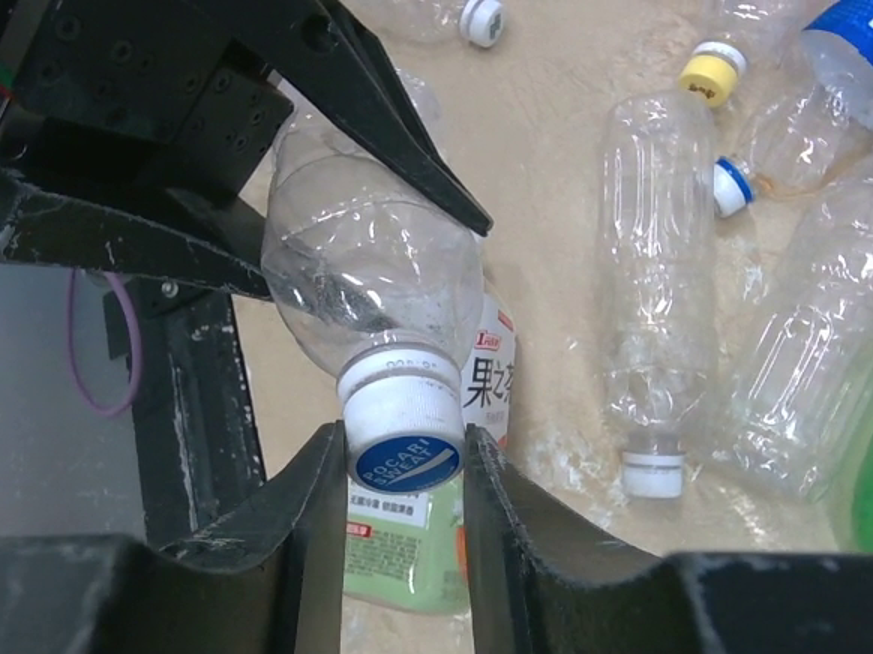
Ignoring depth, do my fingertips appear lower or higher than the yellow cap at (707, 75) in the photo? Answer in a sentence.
The fingertips are lower in the photo.

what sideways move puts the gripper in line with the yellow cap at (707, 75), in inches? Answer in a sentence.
Lining my fingers up with the yellow cap at (707, 75) takes a sideways move of 6.5 in right.

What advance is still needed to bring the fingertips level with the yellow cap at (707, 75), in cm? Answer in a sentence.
In the pointing direction, the distance still to close between the jaws and the yellow cap at (707, 75) is 25.3 cm.

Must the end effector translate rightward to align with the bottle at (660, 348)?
yep

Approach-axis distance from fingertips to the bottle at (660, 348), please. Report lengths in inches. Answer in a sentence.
Along the gripper's pointing direction, the bottle at (660, 348) lies ahead of the fingertips by 4.9 in.

